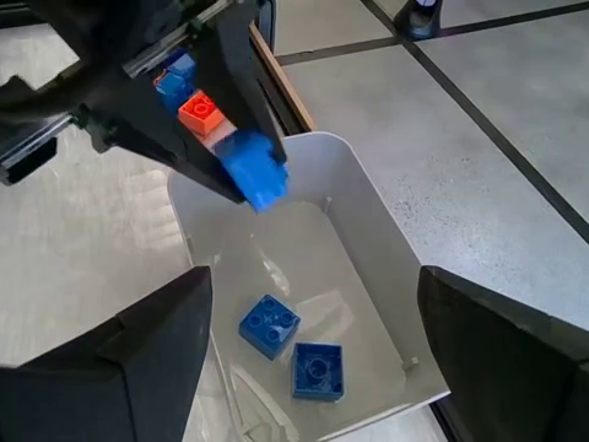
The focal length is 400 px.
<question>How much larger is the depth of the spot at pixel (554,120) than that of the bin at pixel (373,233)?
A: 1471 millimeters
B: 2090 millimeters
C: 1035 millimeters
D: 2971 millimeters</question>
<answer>A: 1471 millimeters</answer>
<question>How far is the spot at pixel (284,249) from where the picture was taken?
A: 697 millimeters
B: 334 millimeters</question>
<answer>B: 334 millimeters</answer>
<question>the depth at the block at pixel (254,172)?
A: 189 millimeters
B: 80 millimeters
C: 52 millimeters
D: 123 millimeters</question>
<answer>A: 189 millimeters</answer>
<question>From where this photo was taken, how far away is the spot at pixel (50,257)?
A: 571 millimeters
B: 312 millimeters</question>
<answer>B: 312 millimeters</answer>
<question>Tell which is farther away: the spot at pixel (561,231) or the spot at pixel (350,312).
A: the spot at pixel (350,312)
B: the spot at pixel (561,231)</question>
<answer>B: the spot at pixel (561,231)</answer>
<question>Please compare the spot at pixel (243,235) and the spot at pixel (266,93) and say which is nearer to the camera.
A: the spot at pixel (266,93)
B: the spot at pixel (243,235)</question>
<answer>B: the spot at pixel (243,235)</answer>
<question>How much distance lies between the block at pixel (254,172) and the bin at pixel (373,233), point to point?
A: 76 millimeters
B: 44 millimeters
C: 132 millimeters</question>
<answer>C: 132 millimeters</answer>
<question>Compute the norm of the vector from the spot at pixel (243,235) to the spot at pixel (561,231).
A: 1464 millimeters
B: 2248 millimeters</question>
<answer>A: 1464 millimeters</answer>
